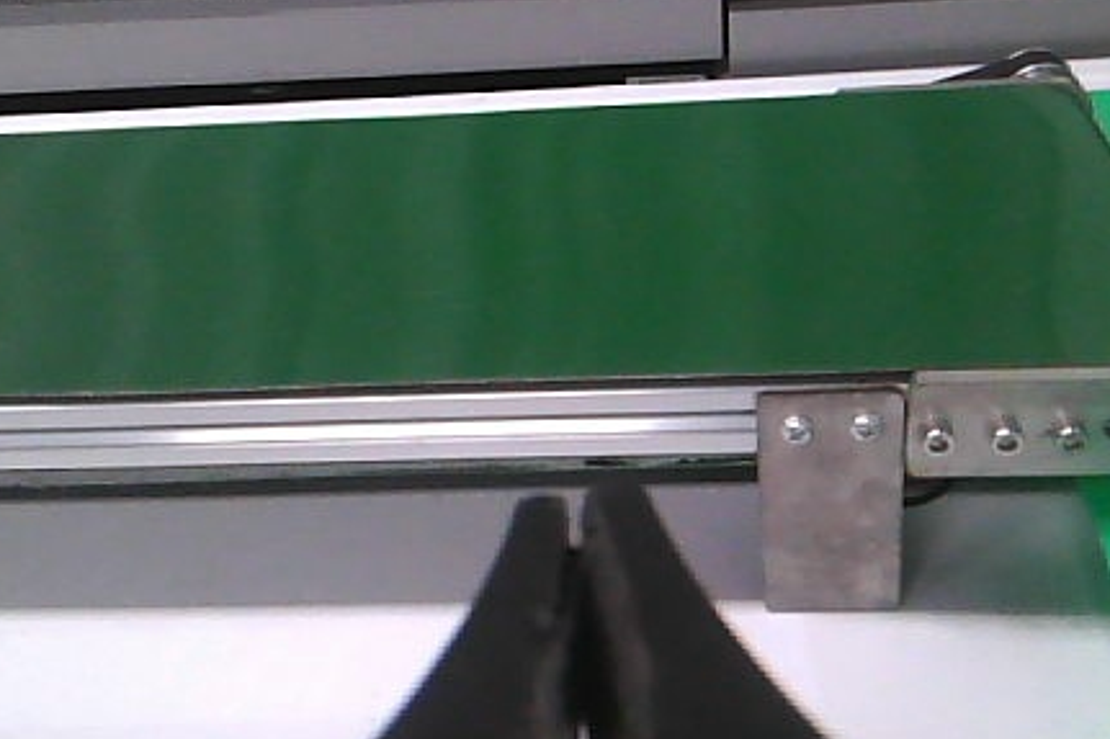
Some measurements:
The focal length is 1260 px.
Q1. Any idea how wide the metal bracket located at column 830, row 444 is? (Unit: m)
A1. 0.032

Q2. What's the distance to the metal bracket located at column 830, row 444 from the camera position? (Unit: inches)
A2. 11.4

